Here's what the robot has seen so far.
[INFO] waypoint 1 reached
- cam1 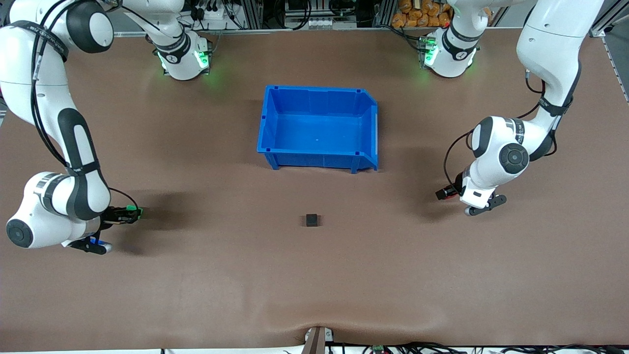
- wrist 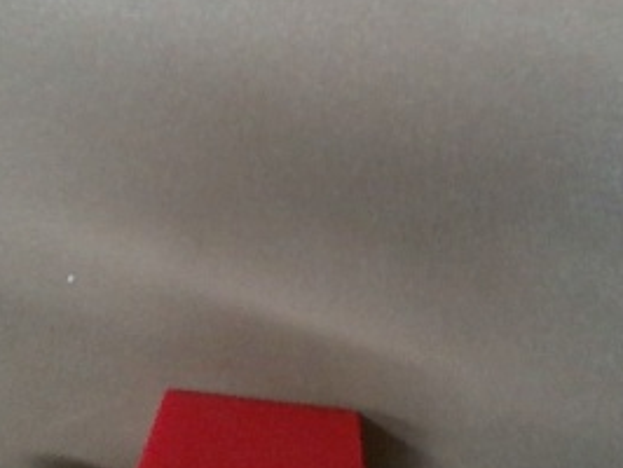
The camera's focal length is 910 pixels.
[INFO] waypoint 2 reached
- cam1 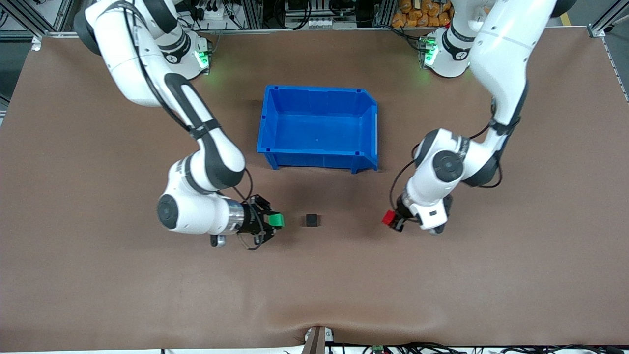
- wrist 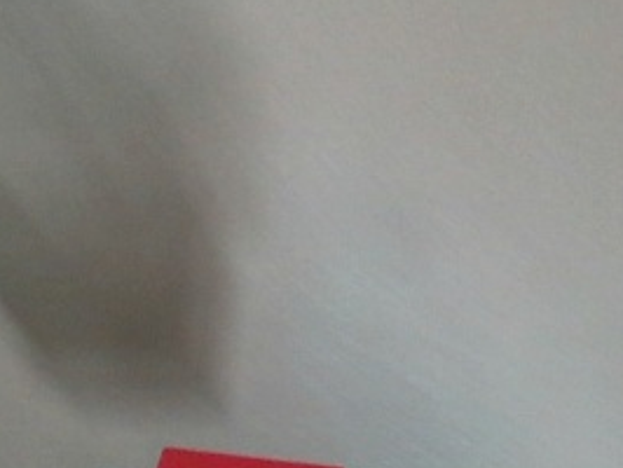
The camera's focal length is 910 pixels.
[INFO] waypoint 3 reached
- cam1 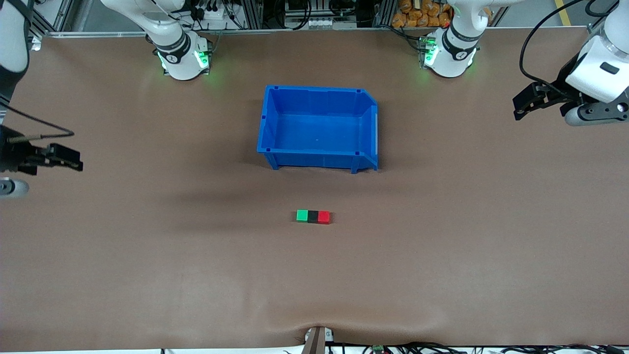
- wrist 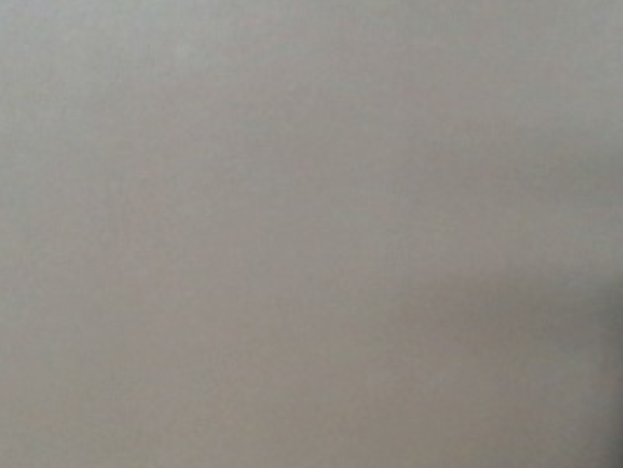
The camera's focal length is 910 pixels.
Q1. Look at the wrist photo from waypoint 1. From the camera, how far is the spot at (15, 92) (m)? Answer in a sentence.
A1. The spot at (15, 92) sits about 0.146 meters away.

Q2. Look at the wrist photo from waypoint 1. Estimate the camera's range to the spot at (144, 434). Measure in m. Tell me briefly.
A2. 0.159 meters from the camera.

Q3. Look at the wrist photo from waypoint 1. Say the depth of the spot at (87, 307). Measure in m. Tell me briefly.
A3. 0.154 meters.

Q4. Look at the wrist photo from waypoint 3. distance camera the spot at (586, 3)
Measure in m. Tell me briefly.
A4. Somewhere near 0.555 meters.

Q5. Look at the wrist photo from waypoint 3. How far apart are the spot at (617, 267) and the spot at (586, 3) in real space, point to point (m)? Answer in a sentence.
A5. I get 0.169 meters.

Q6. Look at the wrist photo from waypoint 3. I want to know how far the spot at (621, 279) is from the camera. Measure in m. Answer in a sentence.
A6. The spot at (621, 279) sits about 0.588 meters away.

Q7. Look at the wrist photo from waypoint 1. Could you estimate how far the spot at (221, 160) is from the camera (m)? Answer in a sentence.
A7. The spot at (221, 160) sits about 0.148 meters away.

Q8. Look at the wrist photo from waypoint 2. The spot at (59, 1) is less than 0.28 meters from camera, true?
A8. yep

